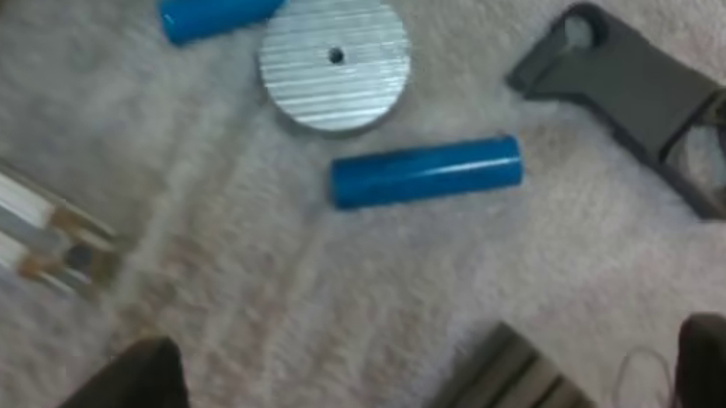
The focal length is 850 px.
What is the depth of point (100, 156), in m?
0.299
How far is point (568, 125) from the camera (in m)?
0.308
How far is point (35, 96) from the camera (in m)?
0.301
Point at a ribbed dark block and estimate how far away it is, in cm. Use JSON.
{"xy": [506, 405], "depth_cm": 26.1}
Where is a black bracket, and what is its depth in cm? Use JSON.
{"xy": [660, 111], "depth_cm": 29.5}
